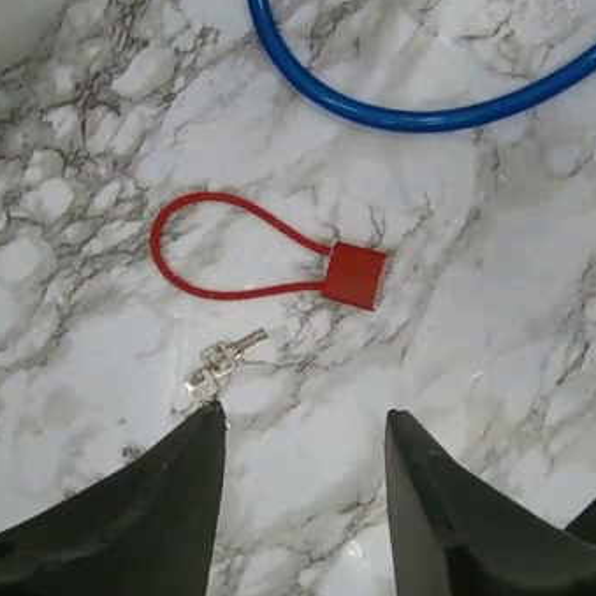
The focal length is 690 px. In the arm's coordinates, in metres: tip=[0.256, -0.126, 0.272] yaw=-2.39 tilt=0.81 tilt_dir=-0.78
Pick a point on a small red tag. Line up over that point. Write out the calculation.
Small red tag: pixel (354, 275)
Where the gripper would land: (341, 343)
Gap right in the image ≈ 0.008 m
Gap up in the image ≈ 0.041 m
Image right, in the arm's axes = (cos(yaw), sin(yaw)) = (cos(-2.39), sin(-2.39)) = (-0.731, -0.683)
Image up, in the arm's axes = (-sin(yaw), cos(yaw)) = (0.683, -0.731)
Move = gap right * image right + gap up * image up = 0.008 * (-0.731, -0.683) + 0.041 * (0.683, -0.731) = (0.022, -0.035) m
Target = tip + move = (0.256, -0.126) + (0.022, -0.035) = (0.278, -0.161) m
Distance to move = sqrt(0.022^2 + (-0.035)^2) = 0.041 m
Lined up to begin with (within 0.02 m)? 0.041 >= 0.02, so no
